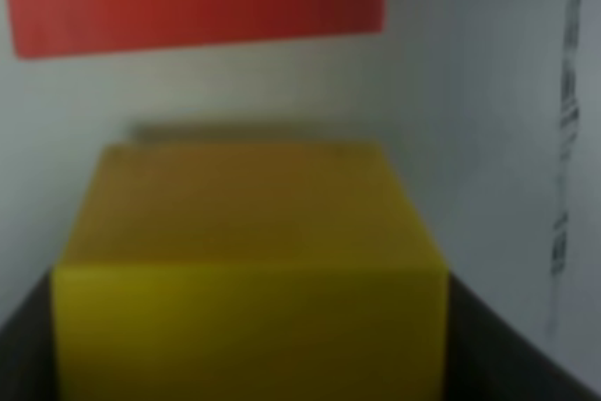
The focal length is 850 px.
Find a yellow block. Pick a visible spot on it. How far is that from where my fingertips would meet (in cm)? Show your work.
Where the fingertips would meet: at (223, 298), depth ≈ 12.0 cm
Yellow block: at (248, 281), depth ≈ 9.5 cm
Forward = object depth − fingertip depth = 9.5 − 12.0 = -2.5 cm
Right of the fingertips ≈ 0.2 cm
Down from the fingertips ≈ -0.8 cm
Straight-line distance = √(forward² + right² + down²) = √((-2.5)² + 0.2² + (-0.8)²) = 2.6 cm
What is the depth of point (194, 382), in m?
0.097
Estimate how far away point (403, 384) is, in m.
0.097
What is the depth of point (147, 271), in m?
0.095
